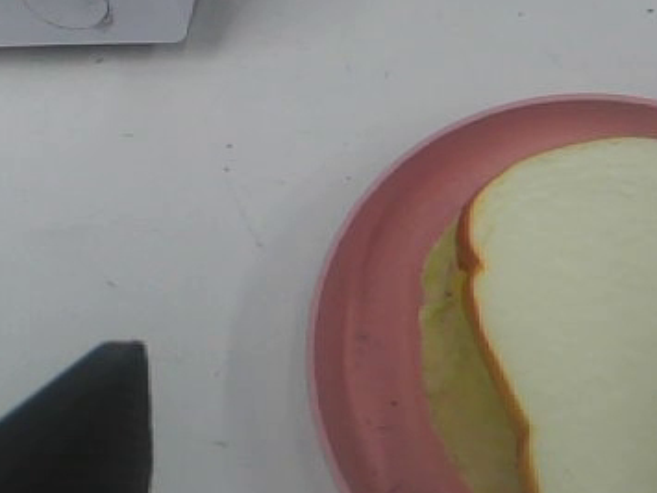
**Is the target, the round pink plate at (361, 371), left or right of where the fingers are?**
left

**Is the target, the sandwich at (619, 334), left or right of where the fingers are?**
right

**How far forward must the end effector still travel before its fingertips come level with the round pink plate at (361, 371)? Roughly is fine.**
~7 inches

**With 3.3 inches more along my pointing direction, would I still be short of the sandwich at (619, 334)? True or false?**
true

